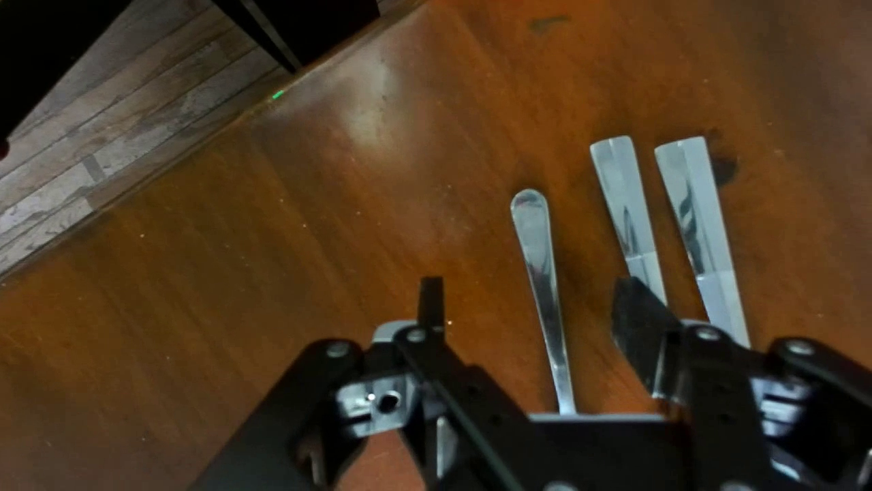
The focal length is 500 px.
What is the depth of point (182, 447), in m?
0.193
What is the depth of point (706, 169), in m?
0.188
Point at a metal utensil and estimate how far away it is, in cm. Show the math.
Pixel: (682, 155)
Endpoints: (686, 251), (727, 239)
Apparent size = sqrt((727 - 686)^2 + (251 - 239)^2) = 43 px
Real size: about 1.5 cm
Depth = focal length * real size / apparent size = 500 * 1.5 / 43 = 17.4 cm
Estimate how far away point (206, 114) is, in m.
0.976
